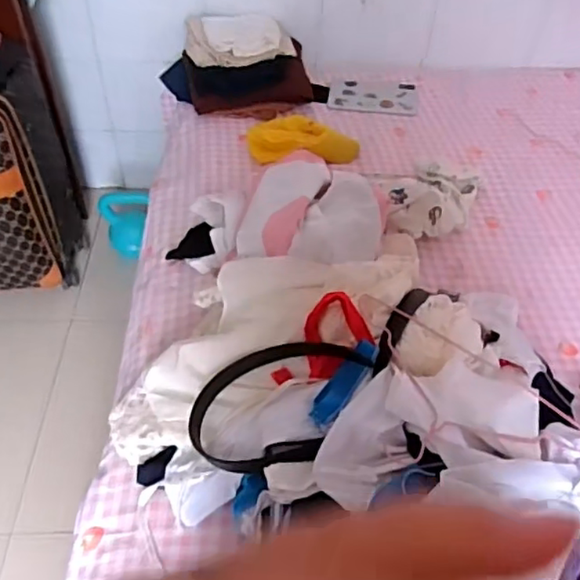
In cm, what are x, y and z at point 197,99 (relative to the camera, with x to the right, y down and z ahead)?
(-23.1, -47.8, 149.8)

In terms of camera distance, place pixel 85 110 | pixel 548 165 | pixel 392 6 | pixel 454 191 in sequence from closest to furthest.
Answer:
pixel 454 191 → pixel 548 165 → pixel 392 6 → pixel 85 110

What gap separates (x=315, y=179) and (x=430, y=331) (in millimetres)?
392

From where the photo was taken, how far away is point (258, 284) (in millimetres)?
994

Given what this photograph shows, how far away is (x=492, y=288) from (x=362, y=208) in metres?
0.368

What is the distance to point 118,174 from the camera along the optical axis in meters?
1.997

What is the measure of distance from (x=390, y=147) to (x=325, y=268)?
1.880 ft

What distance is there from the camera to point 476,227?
1309mm

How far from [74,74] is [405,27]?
38.09 inches

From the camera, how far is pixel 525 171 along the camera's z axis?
4.785 ft

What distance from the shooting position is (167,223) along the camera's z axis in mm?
1328

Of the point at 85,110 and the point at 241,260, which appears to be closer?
the point at 241,260

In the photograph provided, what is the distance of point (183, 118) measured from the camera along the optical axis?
1546 mm

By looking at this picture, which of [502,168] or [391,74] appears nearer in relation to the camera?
[502,168]

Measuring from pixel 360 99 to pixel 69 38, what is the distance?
832 millimetres

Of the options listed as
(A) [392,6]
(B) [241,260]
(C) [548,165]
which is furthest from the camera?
(A) [392,6]

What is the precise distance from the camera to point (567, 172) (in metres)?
1.460

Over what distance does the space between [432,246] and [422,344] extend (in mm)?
434

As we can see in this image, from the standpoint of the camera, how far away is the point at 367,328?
0.918m

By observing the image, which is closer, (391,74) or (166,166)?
(166,166)

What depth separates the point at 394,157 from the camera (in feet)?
4.552

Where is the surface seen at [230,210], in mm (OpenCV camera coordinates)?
(-118, -159, 1201)

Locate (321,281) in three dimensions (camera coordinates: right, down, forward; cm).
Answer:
(5.1, -1.4, 96.3)
